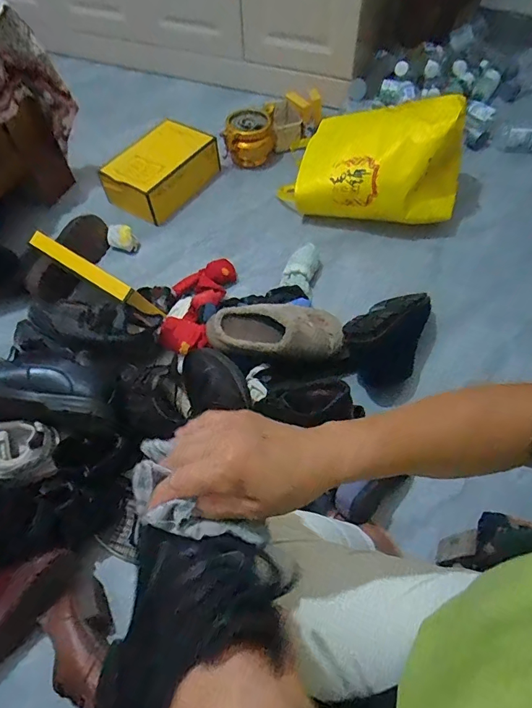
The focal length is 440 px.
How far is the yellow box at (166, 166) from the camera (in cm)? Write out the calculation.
Opposite edges: (116, 206), (211, 135)
Actual size across the view ≈ 32.9 cm
Size in the image = √((211 - 116)² + (206 - 135)²) = 119 px
Distance = focal length × actual size / size in the image = 440 × 32.9 / 119 = 121.6 cm
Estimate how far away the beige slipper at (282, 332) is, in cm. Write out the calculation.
Opposite edges: (205, 327), (344, 335)
Actual size across the view ≈ 27.0 cm
Size in the image = √((344 - 205)² + (335 - 327)²) = 139 px
Distance = focal length × actual size / size in the image = 440 × 27.0 / 139 = 85.5 cm
